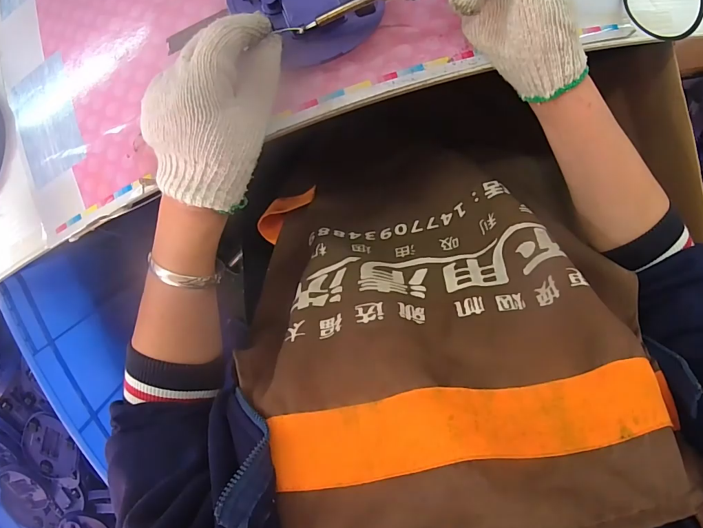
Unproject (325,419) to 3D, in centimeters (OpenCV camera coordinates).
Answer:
(-1.4, 7.6, 19.9)

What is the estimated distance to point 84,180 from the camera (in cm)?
29.6

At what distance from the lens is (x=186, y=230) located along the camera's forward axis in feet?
0.86

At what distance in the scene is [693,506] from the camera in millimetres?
115

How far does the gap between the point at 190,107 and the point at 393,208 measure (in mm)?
203

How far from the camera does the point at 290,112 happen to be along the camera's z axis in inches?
11.09

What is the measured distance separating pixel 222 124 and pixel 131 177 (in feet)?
0.40

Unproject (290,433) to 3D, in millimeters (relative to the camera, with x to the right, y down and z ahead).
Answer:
(-32, 85, 200)

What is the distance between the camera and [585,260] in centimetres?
27.7

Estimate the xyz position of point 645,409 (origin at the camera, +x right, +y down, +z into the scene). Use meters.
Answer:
(0.137, 0.067, 0.155)

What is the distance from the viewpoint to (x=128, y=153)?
29.1 centimetres

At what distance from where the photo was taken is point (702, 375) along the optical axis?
0.18 metres

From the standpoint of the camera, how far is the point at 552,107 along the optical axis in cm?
25.0

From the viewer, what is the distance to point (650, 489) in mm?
129
